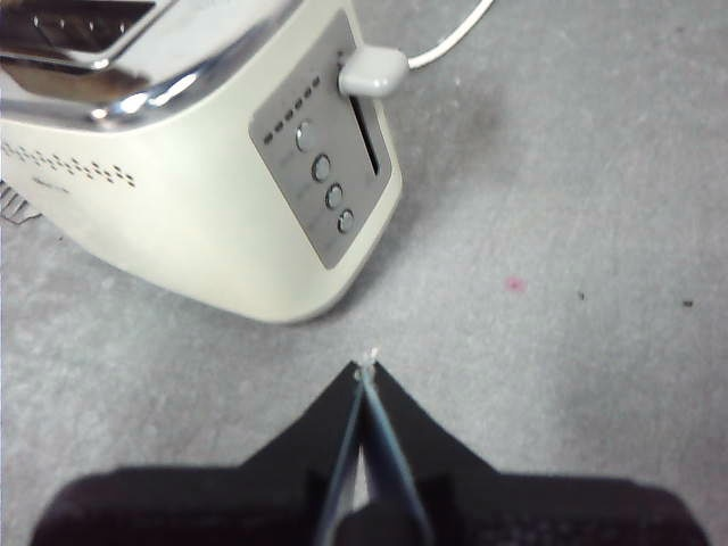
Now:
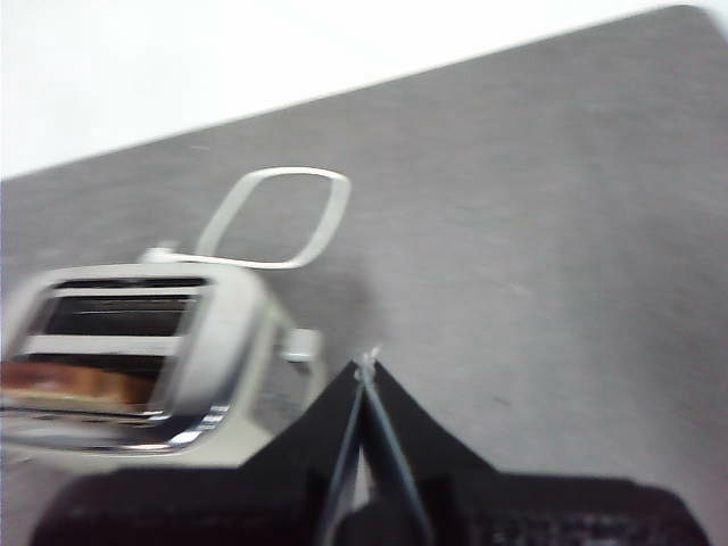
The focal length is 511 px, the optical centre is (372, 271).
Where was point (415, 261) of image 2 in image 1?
[585, 86]
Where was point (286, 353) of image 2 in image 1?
[347, 77]
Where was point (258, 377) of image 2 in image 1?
[284, 72]
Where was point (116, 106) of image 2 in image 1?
out of view
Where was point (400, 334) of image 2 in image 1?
[531, 174]
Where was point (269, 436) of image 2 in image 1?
[281, 196]
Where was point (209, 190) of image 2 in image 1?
out of view
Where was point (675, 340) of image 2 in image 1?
out of view
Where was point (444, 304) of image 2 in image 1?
[614, 147]
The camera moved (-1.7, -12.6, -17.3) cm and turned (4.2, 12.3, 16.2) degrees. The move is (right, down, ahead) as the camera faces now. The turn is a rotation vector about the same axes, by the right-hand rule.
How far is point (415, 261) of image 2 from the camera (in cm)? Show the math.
Match in image 1: (585, 86)
Lens distortion: small
Without the rotation = (585, 86) rotated by (-4.2, -12.3, -16.2) degrees = (414, 102)
Shift in y = 102 - 261 = -159 px
Pixels from centre = 102 - 271 = -169 px
Depth = (focal length * move down - pixels from centre * move ahead) / shift = (511 * (-12.6) - (-169) * (-17.3)) / (-159) = (-6438.6 - 2923.7) / (-159) = -9362.3 / (-159) = 58.9 cm
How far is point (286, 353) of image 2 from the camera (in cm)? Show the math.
Match in image 1: (347, 77)
Lens distortion: small
Without the rotation = (347, 77) rotated by (-4.2, -12.3, -16.2) degrees = (188, 141)
Shift in y = 141 - 353 = -212 px
Pixels from centre = 141 - 271 = -130 px
Depth = (focal length * move down - pixels from centre * move ahead) / shift = (511 * (-12.6) - (-130) * (-17.3)) / (-212) = (-6438.6 - 2249) / (-212) = -8687.6 / (-212) = 41.0 cm
